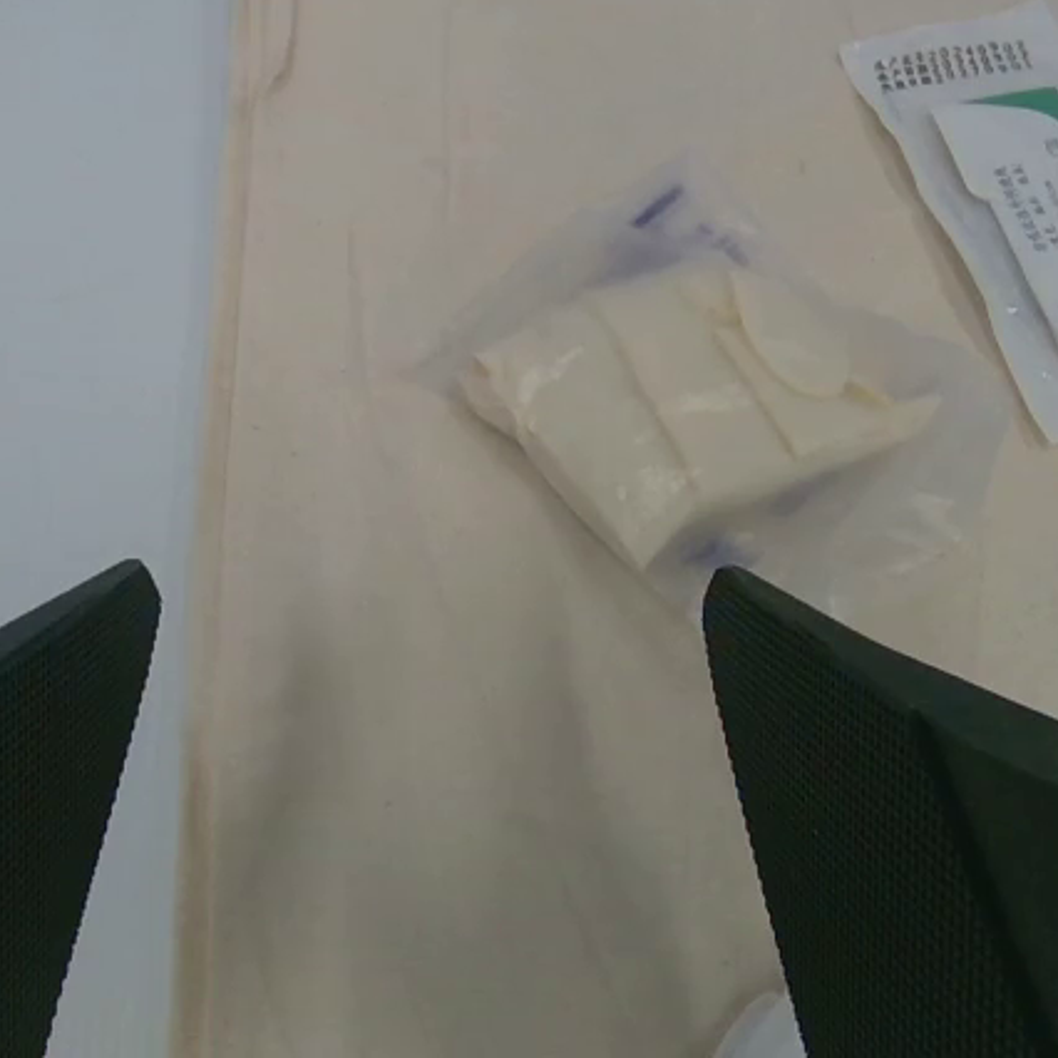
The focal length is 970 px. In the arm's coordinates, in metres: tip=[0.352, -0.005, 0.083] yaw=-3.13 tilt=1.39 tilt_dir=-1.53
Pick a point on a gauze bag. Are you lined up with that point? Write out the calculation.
Gauze bag: at (691, 420)
Where the gripper would land if lowered straight down: (475, 716)
Offset right in the image ≈ 0.050 m
Offset up in the image ≈ 0.055 m
Image right, in the arm's axes = (cos(yaw), sin(yaw)) = (cos(-3.13), sin(-3.13)) = (-1.000, -0.012)
Image up, in the arm's axes = (-sin(yaw), cos(yaw)) = (0.012, -1.000)
Move = offset right × image right + offset up × image up = 0.050 × (-1.000, -0.012) + 0.055 × (0.012, -1.000) = (-0.049, -0.056) m
Goal = tip + move = (0.352, -0.005) + (-0.049, -0.056) = (0.303, -0.061) m
Distance to move = √((-0.049)² + (-0.056)²) = 0.074 m
Lined up (within 0.02 m)? 0.074 ≥ 0.02, so no
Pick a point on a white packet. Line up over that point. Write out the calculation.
White packet: at (1039, 214)
Where the gripper would land if lowered straight down: (475, 716)
Offset right in the image ≈ 0.144 m
Offset up in the image ≈ 0.119 m
Image right, in the arm's axes = (cos(yaw), sin(yaw)) = (cos(-3.13), sin(-3.13)) = (-1.000, -0.012)
Image up, in the arm's axes = (-sin(yaw), cos(yaw)) = (0.012, -1.000)
Move = offset right × image right + offset up × image up = 0.144 × (-1.000, -0.012) + 0.119 × (0.012, -1.000) = (-0.143, -0.121) m
Goal = tip + move = (0.352, -0.005) + (-0.143, -0.121) = (0.209, -0.126) m
Distance to move = √((-0.143)² + (-0.121)²) = 0.187 m
Lined up already (within 0.02 m)? 0.187 ≥ 0.02, so no
